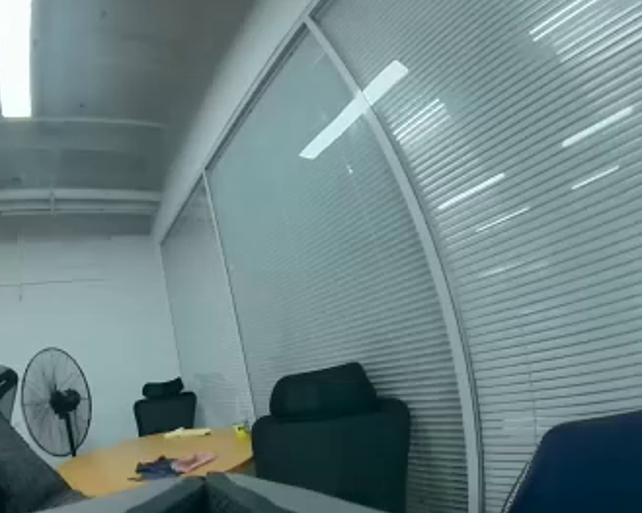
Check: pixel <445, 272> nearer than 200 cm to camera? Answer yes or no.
yes
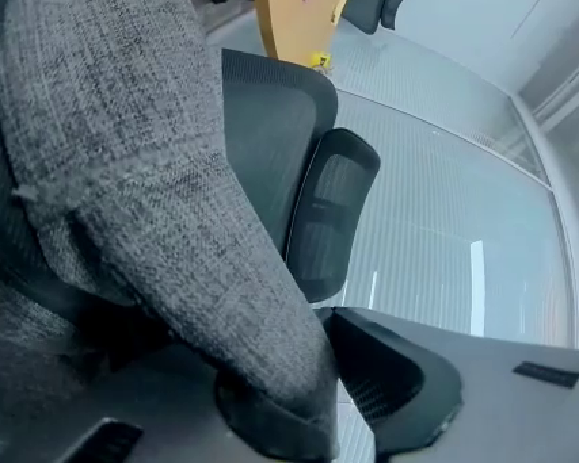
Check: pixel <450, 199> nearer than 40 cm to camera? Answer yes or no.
no
